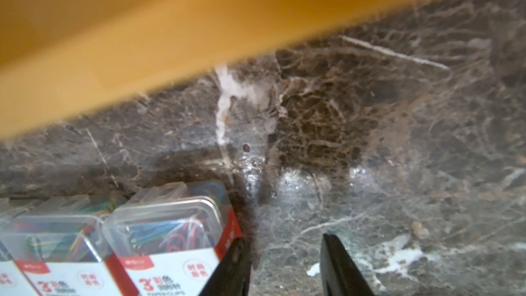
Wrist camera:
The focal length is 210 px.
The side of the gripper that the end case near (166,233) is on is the left.
